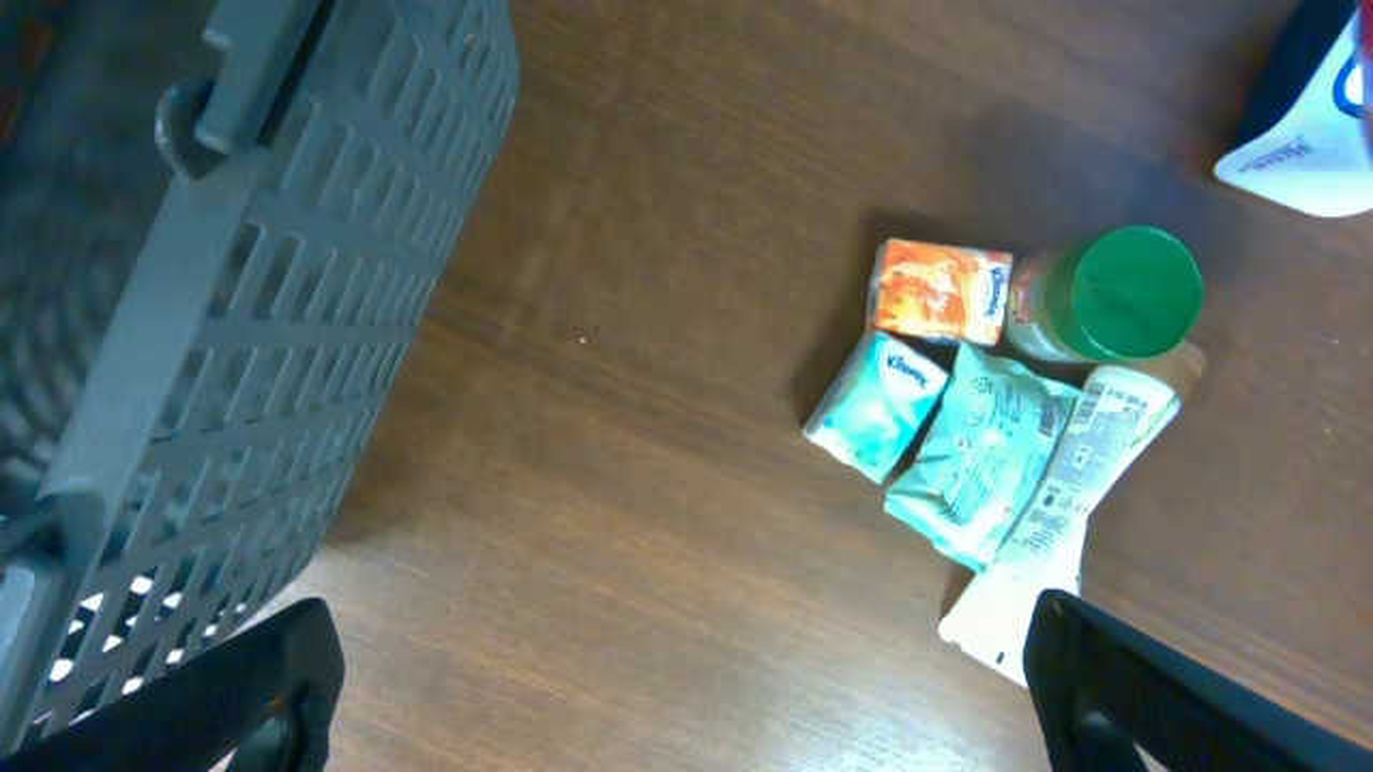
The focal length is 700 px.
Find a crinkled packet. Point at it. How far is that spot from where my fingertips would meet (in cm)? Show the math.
Where the fingertips would meet: at (682, 633), depth: about 9.5 cm
Crinkled packet: at (960, 496), depth: about 38.2 cm
Forward = object depth - fingertip depth = 38.2 - 9.5 = 28.7 cm
Right of the fingertips: about 14.9 cm
Down from the fingertips: about 2.6 cm
Straight-line distance = sqrt(forward^2 + right^2 + down^2) = sqrt(28.7^2 + 14.9^2 + 2.6^2) = 32.4 cm
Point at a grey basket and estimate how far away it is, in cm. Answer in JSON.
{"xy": [194, 468], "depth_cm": 20.9}
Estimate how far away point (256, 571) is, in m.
0.311
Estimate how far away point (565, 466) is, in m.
0.419
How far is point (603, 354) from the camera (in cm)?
41.8
